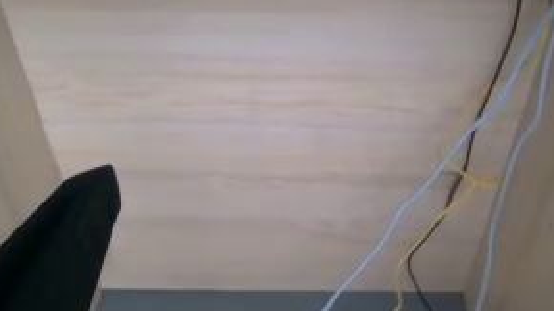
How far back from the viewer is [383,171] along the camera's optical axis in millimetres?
1113

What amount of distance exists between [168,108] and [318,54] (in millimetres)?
254

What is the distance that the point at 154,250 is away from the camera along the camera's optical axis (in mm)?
1273

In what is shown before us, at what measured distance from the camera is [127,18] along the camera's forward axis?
0.944m

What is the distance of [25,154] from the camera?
1.002 meters

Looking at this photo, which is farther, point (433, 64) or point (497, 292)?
point (497, 292)

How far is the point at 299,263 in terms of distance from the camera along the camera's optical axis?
128.3 centimetres

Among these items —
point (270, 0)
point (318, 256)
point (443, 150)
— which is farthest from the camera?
point (318, 256)

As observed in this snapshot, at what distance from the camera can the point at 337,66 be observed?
3.214 ft

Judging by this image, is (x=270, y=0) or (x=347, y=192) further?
(x=347, y=192)

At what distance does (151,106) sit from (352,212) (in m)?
0.406

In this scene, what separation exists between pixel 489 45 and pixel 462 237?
41.3cm

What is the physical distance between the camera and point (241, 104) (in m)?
1.034

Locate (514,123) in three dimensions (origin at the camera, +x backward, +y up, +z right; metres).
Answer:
(-1.023, 0.048, 0.387)

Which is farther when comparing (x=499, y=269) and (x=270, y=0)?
(x=499, y=269)

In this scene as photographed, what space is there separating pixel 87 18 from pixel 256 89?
0.260 metres

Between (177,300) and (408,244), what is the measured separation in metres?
0.490

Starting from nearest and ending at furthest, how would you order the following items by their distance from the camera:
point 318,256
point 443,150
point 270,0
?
point 270,0
point 443,150
point 318,256

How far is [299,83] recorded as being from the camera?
39.53 inches

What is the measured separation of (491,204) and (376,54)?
0.384 metres

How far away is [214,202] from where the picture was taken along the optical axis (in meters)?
1.178

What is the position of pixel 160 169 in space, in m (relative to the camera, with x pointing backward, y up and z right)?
(-1.133, -0.030, -0.194)

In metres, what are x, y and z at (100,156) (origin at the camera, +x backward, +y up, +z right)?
(-1.128, -0.007, -0.293)
